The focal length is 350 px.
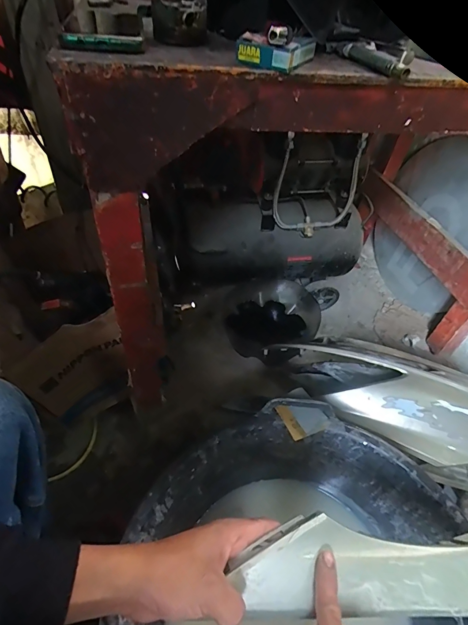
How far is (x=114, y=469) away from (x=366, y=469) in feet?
1.608

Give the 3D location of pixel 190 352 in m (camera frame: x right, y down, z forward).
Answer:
(-0.111, 0.103, 0.908)

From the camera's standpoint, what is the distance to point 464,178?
0.856 meters

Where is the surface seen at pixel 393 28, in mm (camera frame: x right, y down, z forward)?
(210, -374, 462)

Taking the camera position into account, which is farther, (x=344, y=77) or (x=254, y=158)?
(x=254, y=158)

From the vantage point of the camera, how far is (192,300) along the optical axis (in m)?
1.023

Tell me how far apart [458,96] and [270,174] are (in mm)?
413

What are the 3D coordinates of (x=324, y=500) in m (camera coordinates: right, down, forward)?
(0.157, 0.325, 0.607)

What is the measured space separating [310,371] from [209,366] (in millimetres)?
254

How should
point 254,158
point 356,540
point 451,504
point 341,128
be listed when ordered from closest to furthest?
point 356,540 < point 341,128 < point 451,504 < point 254,158

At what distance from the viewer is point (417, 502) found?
1.647 feet

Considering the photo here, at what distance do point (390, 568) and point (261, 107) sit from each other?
18.38 inches

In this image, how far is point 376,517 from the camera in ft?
1.867

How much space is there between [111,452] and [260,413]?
38.4cm

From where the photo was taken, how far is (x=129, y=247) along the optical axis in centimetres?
43.8

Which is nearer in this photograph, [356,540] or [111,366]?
[356,540]

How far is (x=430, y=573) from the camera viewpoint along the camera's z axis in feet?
1.132

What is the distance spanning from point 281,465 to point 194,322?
0.484 metres

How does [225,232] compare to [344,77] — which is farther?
[225,232]

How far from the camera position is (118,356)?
651 millimetres

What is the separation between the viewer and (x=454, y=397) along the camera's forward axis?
25.10 inches

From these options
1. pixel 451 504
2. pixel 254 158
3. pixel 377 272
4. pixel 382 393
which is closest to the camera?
pixel 451 504

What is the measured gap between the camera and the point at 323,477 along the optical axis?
23.44 inches
